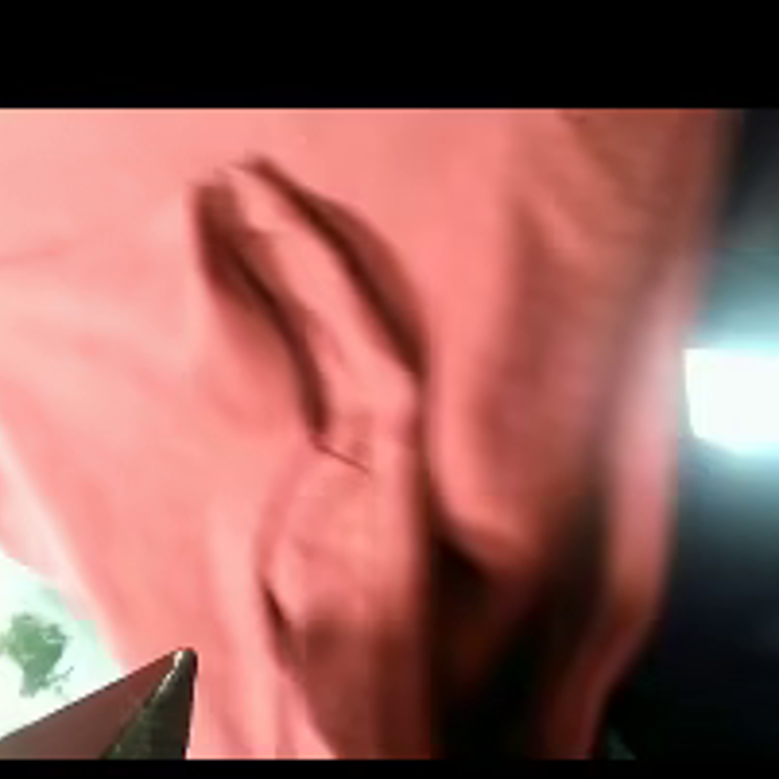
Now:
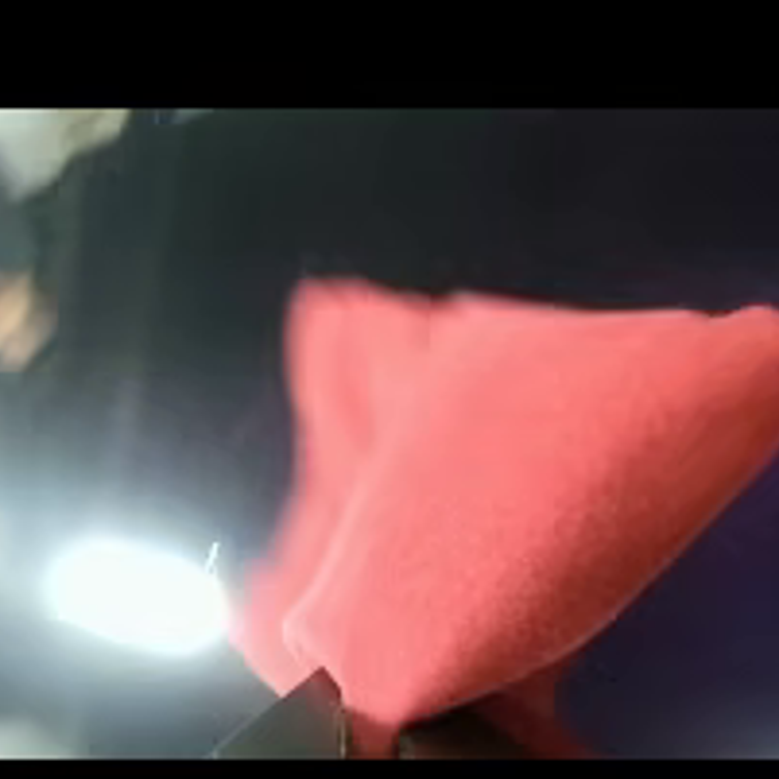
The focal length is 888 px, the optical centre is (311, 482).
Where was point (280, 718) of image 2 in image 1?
on the gripper
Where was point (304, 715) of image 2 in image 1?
on the gripper
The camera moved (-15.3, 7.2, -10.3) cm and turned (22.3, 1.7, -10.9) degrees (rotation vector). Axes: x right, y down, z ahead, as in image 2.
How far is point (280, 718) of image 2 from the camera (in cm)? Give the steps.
Match in image 1: it moves with the camera, so can't triangulate
Depth ~ 12.6 cm
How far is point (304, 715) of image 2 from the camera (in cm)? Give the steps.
Match in image 1: it moves with the camera, so can't triangulate
Depth ~ 12.9 cm
